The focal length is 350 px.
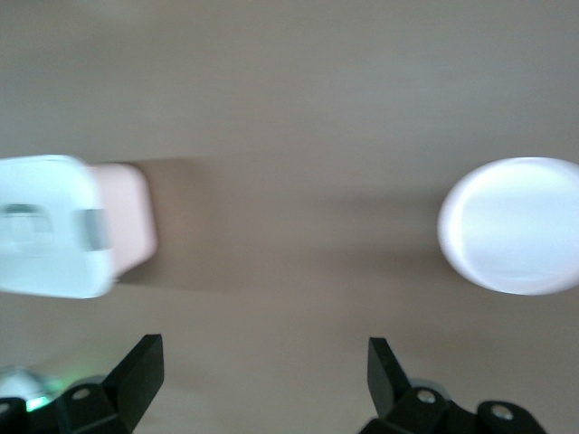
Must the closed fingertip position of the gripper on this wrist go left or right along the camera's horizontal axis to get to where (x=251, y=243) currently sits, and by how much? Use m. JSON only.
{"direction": "left", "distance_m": 0.060}

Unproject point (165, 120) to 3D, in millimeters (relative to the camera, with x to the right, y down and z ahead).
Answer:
(-230, -178, 633)

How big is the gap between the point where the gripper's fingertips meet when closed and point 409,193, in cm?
40.7

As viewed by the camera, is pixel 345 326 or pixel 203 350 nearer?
pixel 345 326

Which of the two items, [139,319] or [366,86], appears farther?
[139,319]

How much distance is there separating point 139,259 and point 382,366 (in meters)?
0.616

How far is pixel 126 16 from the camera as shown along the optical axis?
2.020 feet

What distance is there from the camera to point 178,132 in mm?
628

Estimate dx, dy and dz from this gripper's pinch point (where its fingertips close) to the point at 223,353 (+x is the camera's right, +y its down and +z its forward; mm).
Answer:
(-127, 210, 536)

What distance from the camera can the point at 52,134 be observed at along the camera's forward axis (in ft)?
2.422

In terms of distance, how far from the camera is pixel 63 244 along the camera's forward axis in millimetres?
567

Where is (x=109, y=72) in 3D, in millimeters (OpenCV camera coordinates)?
(-342, -274, 652)

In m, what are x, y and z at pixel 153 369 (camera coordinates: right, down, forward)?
(-0.056, 0.061, 0.141)

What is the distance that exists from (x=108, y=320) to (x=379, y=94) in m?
0.750

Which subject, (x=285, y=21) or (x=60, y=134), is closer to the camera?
(x=285, y=21)

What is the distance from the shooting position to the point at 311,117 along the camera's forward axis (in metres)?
0.541

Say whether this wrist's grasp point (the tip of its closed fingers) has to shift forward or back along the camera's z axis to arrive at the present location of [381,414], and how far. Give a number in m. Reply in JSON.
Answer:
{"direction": "back", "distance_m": 0.029}

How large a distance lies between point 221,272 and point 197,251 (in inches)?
2.41

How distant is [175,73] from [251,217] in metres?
0.283

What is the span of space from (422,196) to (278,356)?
392 mm

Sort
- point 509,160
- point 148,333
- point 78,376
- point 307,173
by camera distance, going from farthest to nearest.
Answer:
point 78,376 → point 148,333 → point 307,173 → point 509,160

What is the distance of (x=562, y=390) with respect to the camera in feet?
1.626

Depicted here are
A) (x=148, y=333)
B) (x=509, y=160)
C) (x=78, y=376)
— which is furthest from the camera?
(x=78, y=376)

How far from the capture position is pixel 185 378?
75.4cm

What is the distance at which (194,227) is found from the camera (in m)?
0.660

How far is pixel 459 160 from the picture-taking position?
481 millimetres

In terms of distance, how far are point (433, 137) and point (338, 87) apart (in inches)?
6.12
